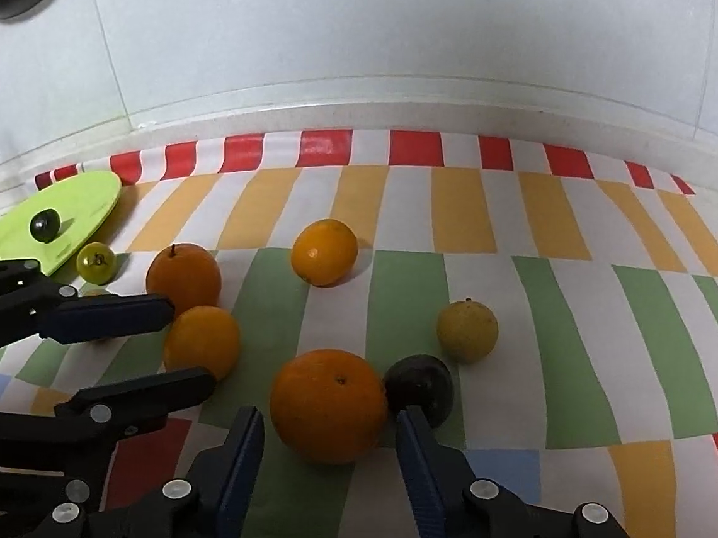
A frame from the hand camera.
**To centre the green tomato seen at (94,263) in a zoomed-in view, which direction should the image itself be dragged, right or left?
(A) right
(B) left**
A

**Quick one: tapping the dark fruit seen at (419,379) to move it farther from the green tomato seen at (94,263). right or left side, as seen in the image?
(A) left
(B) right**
A

